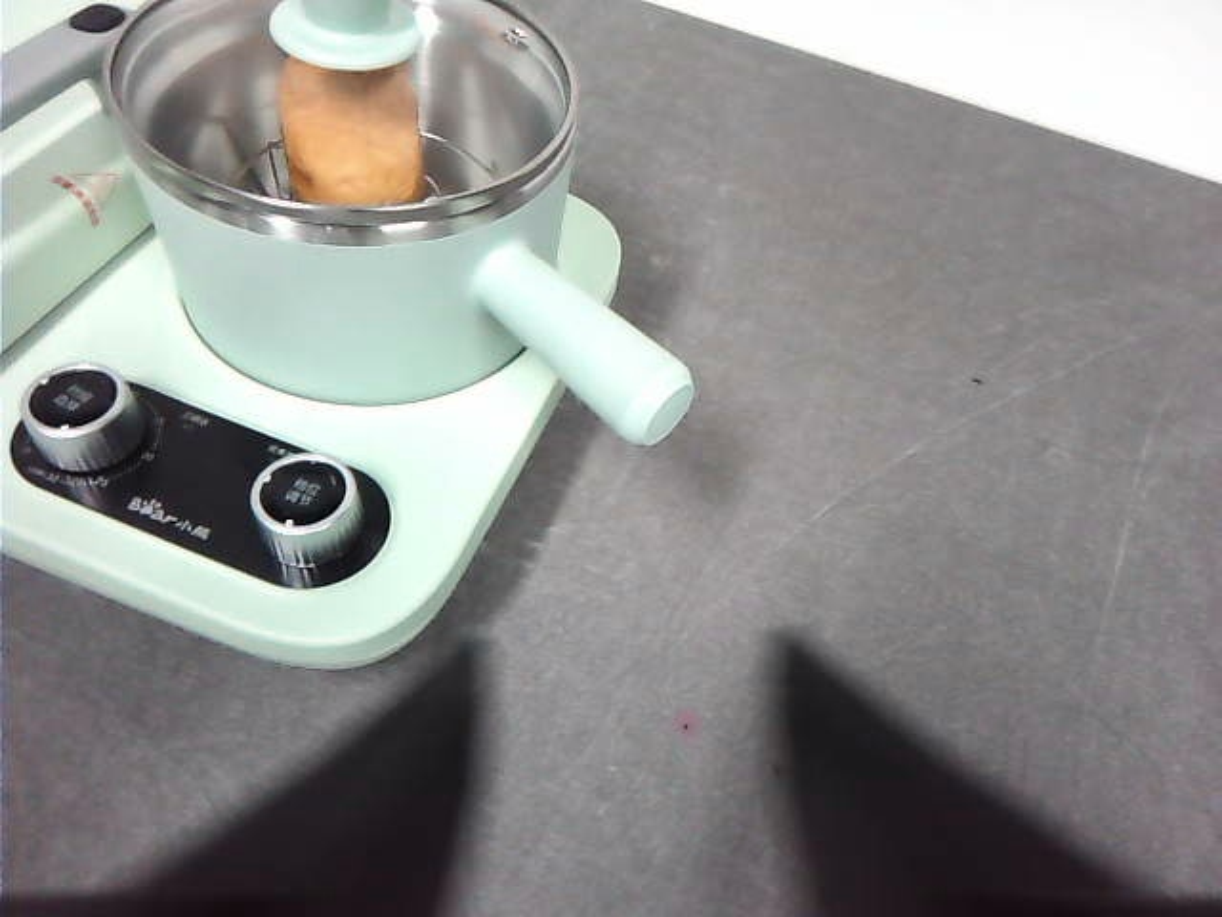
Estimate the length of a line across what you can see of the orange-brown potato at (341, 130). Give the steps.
Real size ≈ 4.6 cm
Edge pixels: (286, 135), (417, 124)
Size in the image = √((417 − 286)² + (135 − 124)²) = 131 px
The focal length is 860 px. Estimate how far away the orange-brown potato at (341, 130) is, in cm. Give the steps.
Depth = focal length × real size / size in the image = 860 × 4.6 / 131 = 30.2 cm
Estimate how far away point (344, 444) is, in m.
0.321
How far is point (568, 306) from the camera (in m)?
0.288
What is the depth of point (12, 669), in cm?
30.8
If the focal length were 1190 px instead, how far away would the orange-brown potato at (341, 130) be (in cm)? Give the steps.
Depth = focal length × real size / size in the image = 1190 × 4.6 / 131 = 41.8 cm
